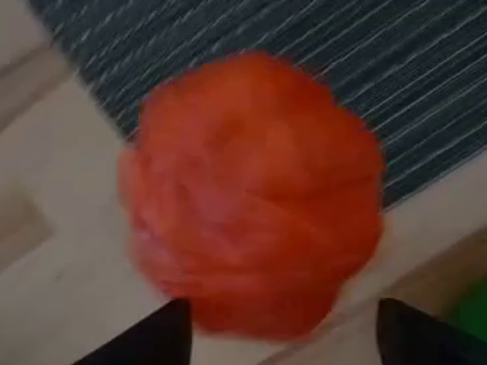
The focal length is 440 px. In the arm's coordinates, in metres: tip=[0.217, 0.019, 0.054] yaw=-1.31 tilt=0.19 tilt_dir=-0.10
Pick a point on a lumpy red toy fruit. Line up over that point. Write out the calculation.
Lumpy red toy fruit: pixel (252, 195)
Going straight down, the gripper lands at: (286, 315)
Gap right in the picture ≈ -0.010 m
Gap up in the picture ≈ 0.032 m
Picture right, in the arm's axes = (cos(yaw), sin(yaw)) = (cos(-1.31), sin(-1.31)) = (0.258, -0.966)
Picture up, in the arm's axes = (-sin(yaw), cos(yaw)) = (0.966, 0.258)
Move = gap right · picture right + gap up · picture up = -0.010 · (0.258, -0.966) + 0.032 · (0.966, 0.258) = (0.028, 0.018) m
New position = tip + move = (0.217, 0.019) + (0.028, 0.018) = (0.245, 0.037) m
Distance to move = √(0.028² + 0.018²) = 0.033 m
Lined up before moving (within 0.02 m)? 0.033 ≥ 0.02, so no
